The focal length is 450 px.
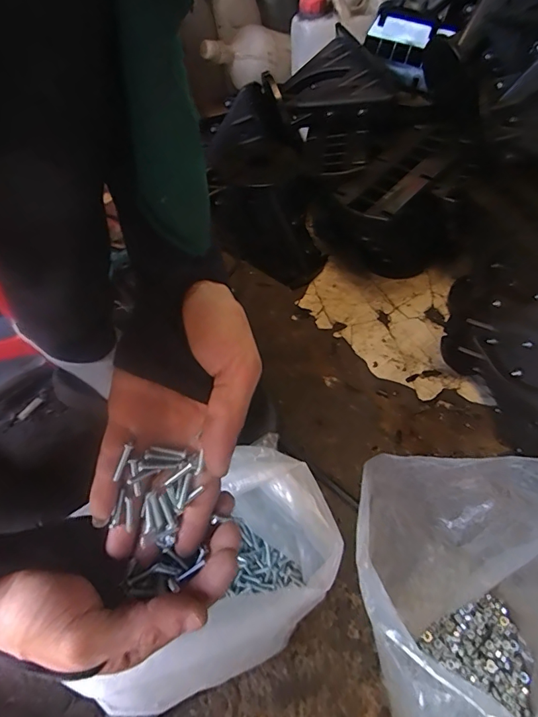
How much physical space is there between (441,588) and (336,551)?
8.8 centimetres

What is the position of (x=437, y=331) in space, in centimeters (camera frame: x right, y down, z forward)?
(23.6, -4.0, 61.7)

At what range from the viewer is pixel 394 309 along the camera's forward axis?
64.5 centimetres

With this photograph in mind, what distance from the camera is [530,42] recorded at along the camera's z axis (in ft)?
1.64

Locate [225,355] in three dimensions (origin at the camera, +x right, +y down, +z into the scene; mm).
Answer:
(-24, -3, 255)

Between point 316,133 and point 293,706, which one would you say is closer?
point 293,706

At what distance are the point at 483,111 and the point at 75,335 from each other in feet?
1.73

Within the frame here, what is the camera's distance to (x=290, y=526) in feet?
1.35

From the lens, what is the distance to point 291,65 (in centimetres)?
81.6

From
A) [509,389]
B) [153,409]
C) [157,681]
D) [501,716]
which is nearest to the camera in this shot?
[501,716]

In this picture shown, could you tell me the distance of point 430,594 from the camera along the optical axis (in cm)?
35.1

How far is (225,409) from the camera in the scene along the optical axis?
0.26 m

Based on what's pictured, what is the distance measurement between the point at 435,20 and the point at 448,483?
0.72 meters

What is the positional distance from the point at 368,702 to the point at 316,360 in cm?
35.1

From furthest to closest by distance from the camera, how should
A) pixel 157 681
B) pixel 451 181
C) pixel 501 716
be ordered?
pixel 451 181
pixel 157 681
pixel 501 716

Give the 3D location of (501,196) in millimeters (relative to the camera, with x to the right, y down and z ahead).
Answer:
(284, -200, 518)

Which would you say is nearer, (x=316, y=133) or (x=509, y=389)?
(x=509, y=389)

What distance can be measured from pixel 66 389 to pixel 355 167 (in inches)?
18.19

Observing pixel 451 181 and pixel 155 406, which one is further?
pixel 451 181

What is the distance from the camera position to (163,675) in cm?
31.1

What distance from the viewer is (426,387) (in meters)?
0.57

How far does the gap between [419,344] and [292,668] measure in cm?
38.7

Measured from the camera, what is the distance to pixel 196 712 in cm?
40.5
